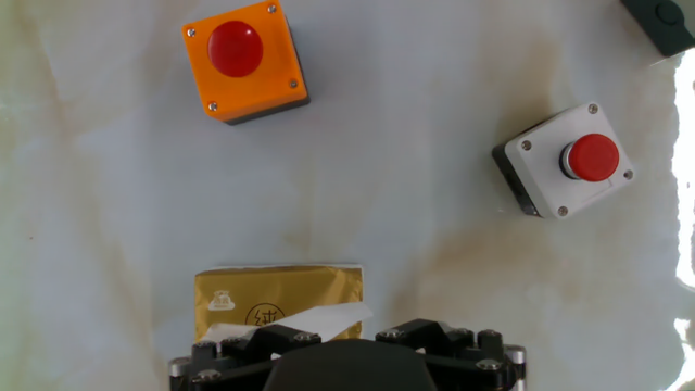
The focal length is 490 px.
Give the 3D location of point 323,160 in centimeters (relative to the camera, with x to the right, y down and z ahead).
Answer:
(-2.6, -3.9, 44.7)

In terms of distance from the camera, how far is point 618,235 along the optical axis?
1.482 feet

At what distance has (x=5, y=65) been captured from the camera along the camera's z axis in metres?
0.442

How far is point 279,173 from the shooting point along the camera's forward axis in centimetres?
44.7

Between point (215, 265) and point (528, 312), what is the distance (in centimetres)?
29.0

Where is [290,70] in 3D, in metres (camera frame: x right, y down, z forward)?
(-0.047, -0.102, 0.379)

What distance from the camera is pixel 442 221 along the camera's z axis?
450 mm

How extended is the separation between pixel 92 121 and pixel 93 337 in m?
0.196

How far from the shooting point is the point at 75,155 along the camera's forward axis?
444mm

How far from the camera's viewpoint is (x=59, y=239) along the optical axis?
0.446m

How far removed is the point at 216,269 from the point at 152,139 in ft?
0.431

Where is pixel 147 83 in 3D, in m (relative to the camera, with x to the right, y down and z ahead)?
(-0.184, -0.108, 0.444)

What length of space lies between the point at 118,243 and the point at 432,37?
1.117 feet

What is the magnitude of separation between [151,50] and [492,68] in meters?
0.308

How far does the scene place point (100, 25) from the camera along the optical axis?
44.2 centimetres

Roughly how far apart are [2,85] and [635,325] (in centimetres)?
61.8

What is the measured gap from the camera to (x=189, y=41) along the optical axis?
38.1cm

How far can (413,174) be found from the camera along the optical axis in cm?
44.8
